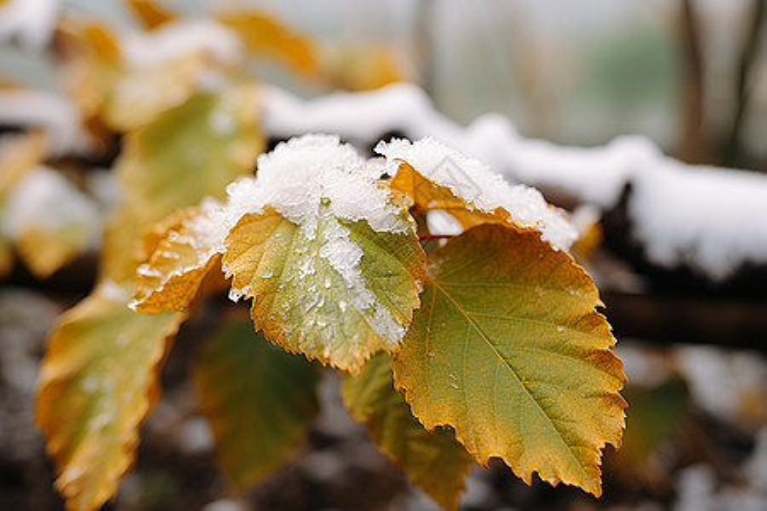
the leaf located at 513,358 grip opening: 5cm.
